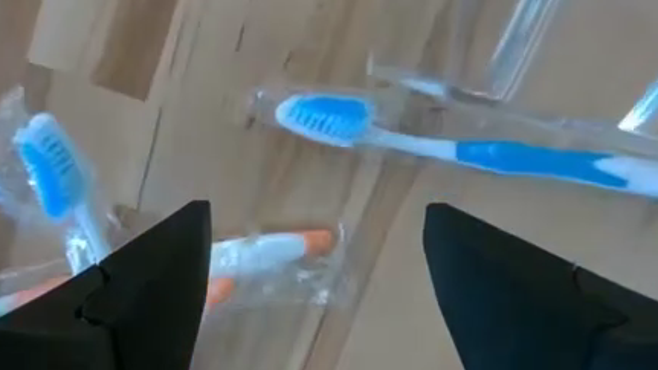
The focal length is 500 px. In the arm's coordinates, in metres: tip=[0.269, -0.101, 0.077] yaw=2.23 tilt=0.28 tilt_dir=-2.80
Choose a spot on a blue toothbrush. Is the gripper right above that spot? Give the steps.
Blue toothbrush: at (496, 153)
Spot straight below the gripper: (282, 178)
Error right in the image ≈ 0.074 m
Error up in the image ≈ 0.009 m
Image right, in the arm's axes = (cos(yaw), sin(yaw)) = (cos(2.23), sin(2.23)) = (-0.612, 0.790)
Image up, in the arm's axes = (-sin(yaw), cos(yaw)) = (-0.790, -0.612)
Move = error right · image right + error up · image up = 0.074 · (-0.612, 0.790) + 0.009 · (-0.790, -0.612) = (-0.052, 0.053) m
Goal = tip + move = (0.269, -0.101) + (-0.052, 0.053) = (0.217, -0.048) m
Length of the move = √((-0.052)² + 0.053²) = 0.074 m
Lined up (within 0.02 m)? 0.074 ≥ 0.02, so no
